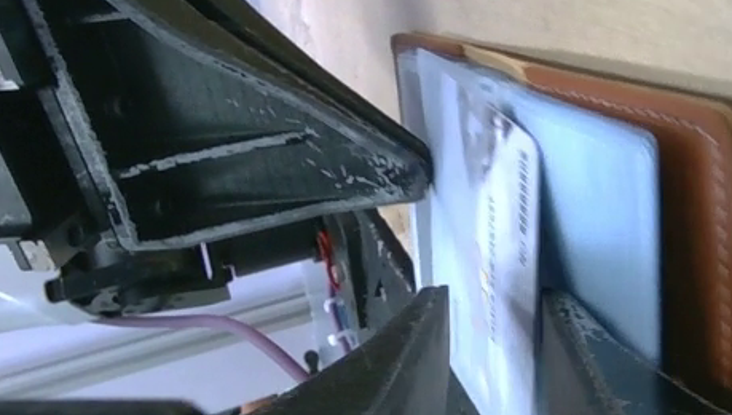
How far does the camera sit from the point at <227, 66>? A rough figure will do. 0.18m
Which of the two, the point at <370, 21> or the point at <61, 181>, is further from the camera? the point at <370, 21>
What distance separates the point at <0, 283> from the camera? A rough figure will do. 0.41m
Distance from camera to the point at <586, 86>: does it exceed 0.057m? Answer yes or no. yes
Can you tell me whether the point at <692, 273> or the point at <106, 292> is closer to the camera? the point at <692, 273>
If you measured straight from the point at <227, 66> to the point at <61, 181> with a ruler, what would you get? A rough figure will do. 0.05m
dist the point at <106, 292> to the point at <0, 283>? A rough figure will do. 0.05m
